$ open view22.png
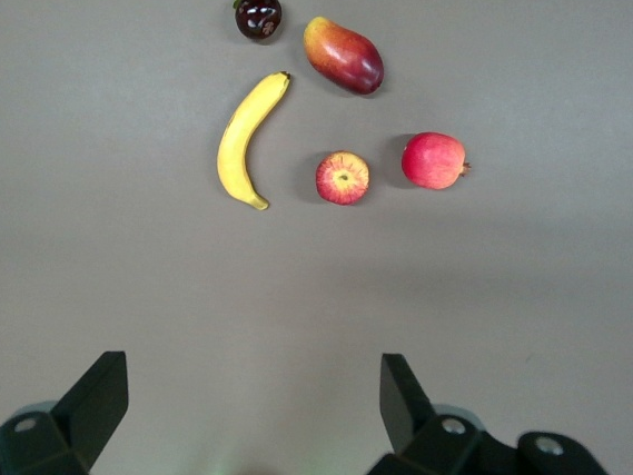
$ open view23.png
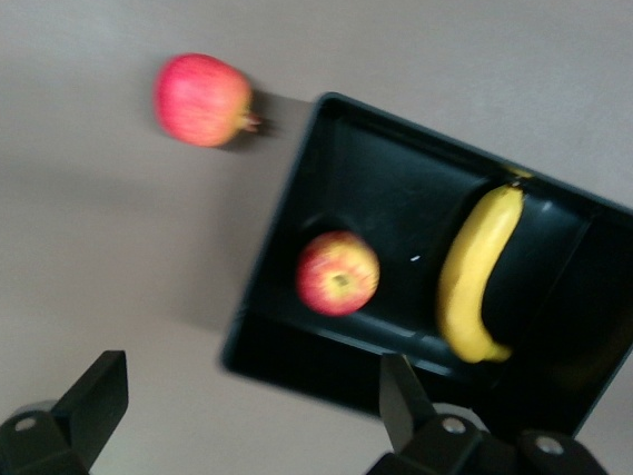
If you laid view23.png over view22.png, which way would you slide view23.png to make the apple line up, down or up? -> up
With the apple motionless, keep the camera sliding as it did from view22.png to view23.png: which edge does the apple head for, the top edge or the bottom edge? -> the bottom edge
